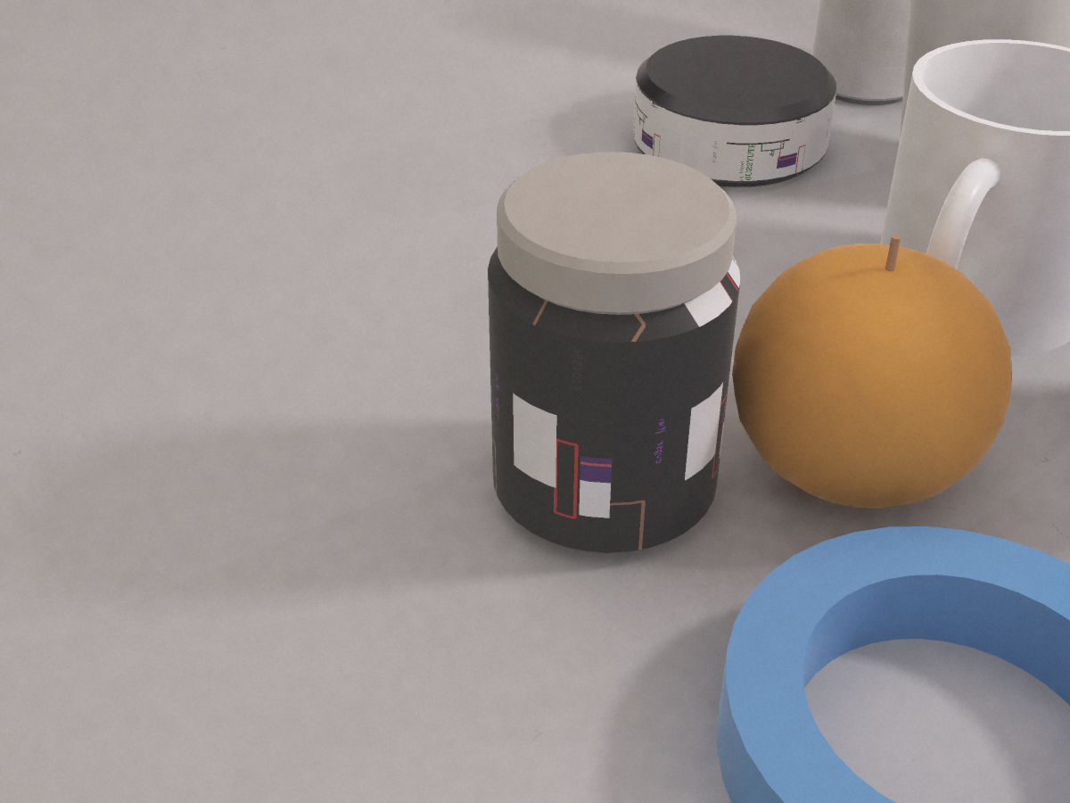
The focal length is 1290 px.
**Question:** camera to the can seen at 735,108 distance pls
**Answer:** It's about 52.1 centimeters away.

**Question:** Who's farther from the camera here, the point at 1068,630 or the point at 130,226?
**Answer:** The point at 130,226 lies farther out.

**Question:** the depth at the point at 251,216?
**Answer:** 52.2 centimeters.

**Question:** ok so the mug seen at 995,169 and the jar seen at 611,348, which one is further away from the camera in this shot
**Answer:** The mug, by depth.

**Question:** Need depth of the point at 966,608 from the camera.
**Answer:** Around 33.4 centimeters.

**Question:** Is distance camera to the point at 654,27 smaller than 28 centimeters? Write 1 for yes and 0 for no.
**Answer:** 0

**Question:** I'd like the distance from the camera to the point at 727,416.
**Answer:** About 41.9 centimeters from the camera.

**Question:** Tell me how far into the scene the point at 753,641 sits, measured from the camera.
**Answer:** Around 31.1 centimeters.

